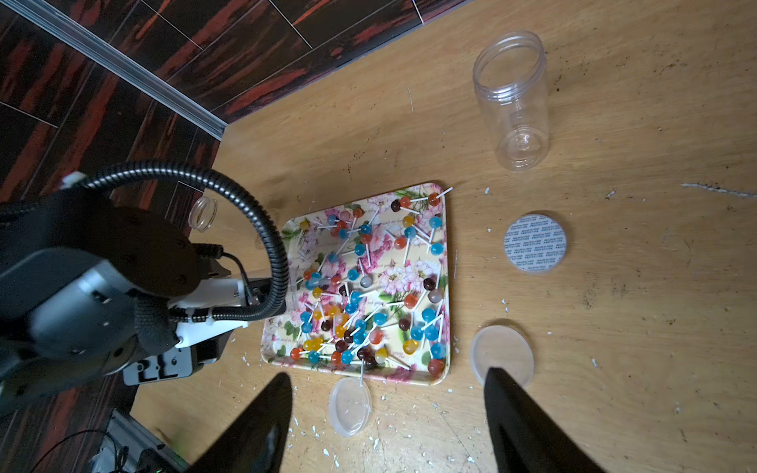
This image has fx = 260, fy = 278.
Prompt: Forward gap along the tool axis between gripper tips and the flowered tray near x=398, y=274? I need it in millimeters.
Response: 210

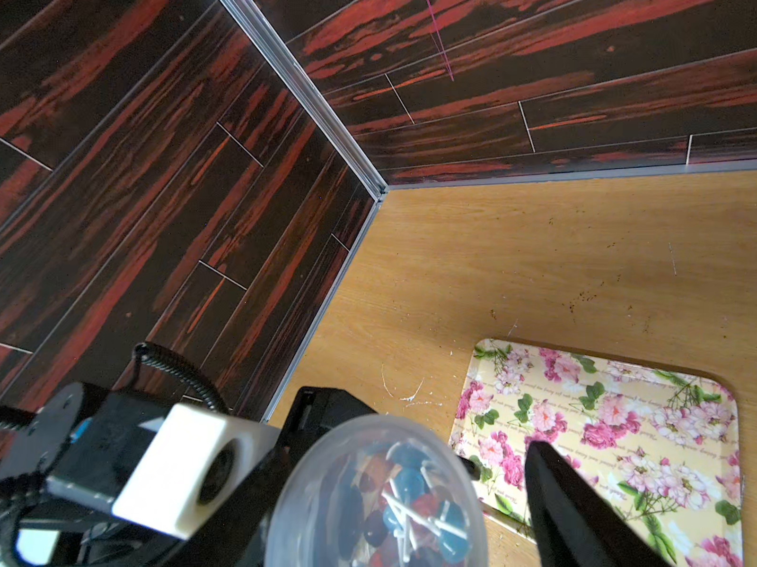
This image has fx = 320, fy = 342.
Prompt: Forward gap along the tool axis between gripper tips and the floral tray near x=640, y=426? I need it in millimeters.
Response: 195

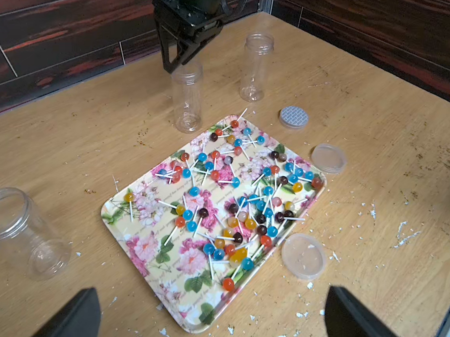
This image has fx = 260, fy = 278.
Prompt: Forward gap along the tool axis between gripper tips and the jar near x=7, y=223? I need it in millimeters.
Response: 151

